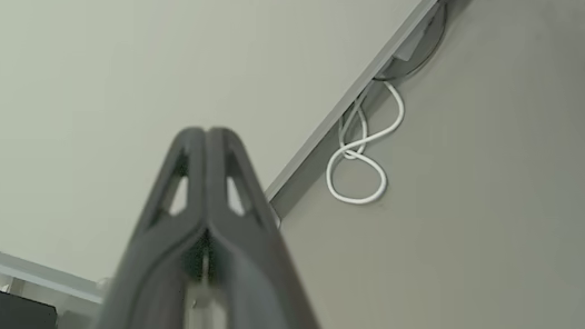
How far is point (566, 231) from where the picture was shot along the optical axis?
1.936ft

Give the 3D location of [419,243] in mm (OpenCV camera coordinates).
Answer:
(160, 102, 744)

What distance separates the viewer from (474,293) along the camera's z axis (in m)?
0.65

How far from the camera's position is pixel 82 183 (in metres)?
0.88

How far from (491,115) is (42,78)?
0.61m

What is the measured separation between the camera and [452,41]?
0.82m

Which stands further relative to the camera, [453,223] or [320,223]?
[320,223]

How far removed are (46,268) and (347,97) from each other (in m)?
0.64

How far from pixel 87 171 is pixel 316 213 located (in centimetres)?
39.2

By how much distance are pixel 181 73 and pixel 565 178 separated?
1.631 ft

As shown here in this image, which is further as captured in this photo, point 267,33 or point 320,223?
point 320,223

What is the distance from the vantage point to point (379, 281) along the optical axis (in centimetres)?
77.7

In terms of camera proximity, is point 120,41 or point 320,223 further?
point 320,223

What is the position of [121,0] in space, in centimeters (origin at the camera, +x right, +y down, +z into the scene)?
(-22.8, -21.9, 69.0)

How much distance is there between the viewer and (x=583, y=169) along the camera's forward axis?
59.6 cm

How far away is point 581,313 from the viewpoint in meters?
0.55

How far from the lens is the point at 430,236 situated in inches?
28.88

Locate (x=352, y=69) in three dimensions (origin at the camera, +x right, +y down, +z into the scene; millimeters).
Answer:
(87, -144, 834)

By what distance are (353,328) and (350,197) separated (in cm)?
20.5

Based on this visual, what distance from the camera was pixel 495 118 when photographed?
0.71 metres

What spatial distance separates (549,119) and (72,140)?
2.144 feet
